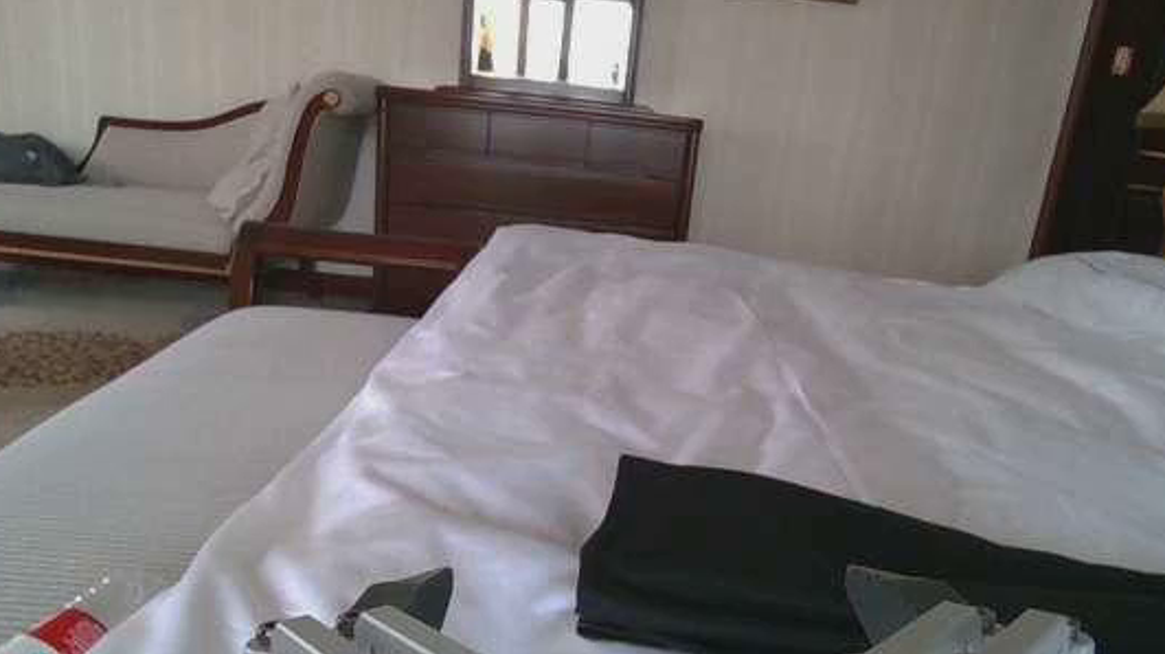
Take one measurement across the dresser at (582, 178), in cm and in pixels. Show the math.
True size ≈ 114.2 cm
Opposite edges: (378, 157), (693, 190)
Apparent size = √((693 − 378)² + (190 − 157)²) = 317 px
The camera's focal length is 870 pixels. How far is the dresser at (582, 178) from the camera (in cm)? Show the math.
Depth = focal length × true size / apparent size = 870 × 114.2 / 317 = 313.4 cm
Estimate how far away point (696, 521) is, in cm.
52.5
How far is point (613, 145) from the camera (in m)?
3.127
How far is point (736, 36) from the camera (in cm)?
346.2
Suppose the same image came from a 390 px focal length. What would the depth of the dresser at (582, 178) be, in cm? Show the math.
Depth = focal length × true size / apparent size = 390 × 114.2 / 317 = 140.5 cm
